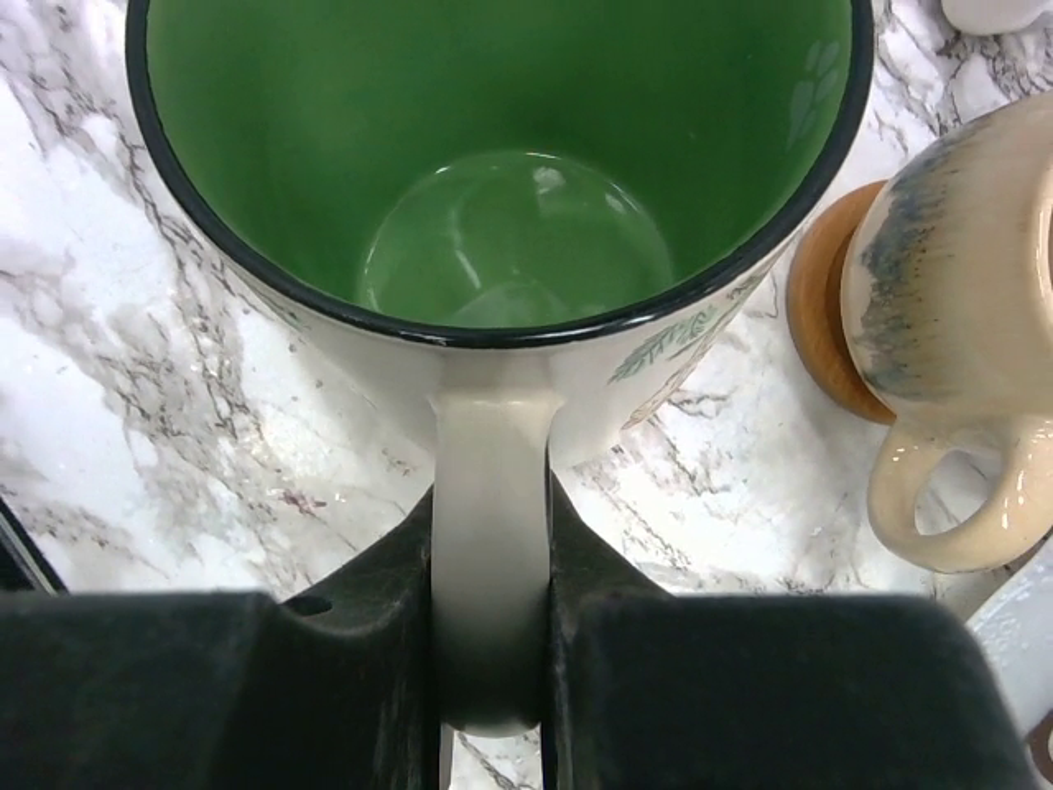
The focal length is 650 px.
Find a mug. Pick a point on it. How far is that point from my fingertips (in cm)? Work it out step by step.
Where the fingertips would meet: pixel (506, 484), depth ≈ 14.9 cm
Mug: pixel (945, 283), depth ≈ 15.8 cm
Forward = object depth − fingertip depth = 15.8 − 14.9 = 0.9 cm
Right of the fingertips ≈ 10.8 cm
Down from the fingertips ≈ -4.8 cm
Straight-line distance = √(forward² + right² + down²) = √(0.9² + 10.8² + (-4.8)²) = 11.9 cm
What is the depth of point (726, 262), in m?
0.082
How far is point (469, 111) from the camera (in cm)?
17.2
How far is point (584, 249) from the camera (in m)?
0.184
